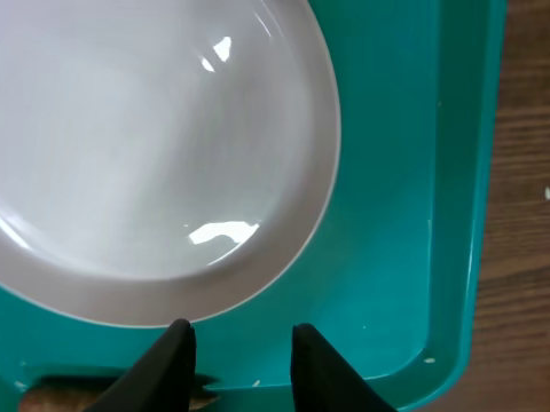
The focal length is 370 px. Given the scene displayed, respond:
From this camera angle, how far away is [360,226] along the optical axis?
18.2 centimetres

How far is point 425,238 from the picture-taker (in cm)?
18.5

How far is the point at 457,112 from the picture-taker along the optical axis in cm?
15.3

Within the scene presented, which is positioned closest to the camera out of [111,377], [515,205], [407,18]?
[407,18]

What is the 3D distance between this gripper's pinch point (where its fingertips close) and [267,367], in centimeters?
14.6

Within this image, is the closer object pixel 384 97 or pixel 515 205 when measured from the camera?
pixel 384 97

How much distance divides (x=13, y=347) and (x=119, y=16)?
0.21 meters

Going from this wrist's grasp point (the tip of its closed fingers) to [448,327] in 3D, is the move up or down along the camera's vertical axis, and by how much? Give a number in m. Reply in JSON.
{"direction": "down", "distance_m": 0.029}

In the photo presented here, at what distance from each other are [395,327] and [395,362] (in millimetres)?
27

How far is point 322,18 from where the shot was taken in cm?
14.1

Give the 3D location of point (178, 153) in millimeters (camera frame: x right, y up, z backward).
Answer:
(-42, 23, -159)

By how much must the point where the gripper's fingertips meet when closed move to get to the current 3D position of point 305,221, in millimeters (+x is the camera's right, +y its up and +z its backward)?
(23, 27, -82)

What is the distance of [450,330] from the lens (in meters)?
0.20

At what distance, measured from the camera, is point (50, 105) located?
14.5 cm

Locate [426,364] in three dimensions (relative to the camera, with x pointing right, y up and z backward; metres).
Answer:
(0.086, -0.090, -0.218)

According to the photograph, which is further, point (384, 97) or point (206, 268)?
point (206, 268)

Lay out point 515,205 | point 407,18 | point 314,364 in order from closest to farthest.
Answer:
point 314,364
point 407,18
point 515,205

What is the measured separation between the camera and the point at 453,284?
0.614ft

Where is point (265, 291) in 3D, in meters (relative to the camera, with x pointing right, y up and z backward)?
(-0.006, -0.046, -0.199)

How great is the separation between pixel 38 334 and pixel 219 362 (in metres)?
0.11

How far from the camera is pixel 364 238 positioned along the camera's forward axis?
185mm

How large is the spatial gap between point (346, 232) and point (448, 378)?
0.10 meters

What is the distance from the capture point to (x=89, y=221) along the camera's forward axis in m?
0.17

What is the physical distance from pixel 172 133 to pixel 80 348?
0.512ft

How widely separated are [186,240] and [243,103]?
7.3 cm

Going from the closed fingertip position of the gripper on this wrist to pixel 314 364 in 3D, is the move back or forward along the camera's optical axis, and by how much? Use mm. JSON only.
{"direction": "back", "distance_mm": 23}
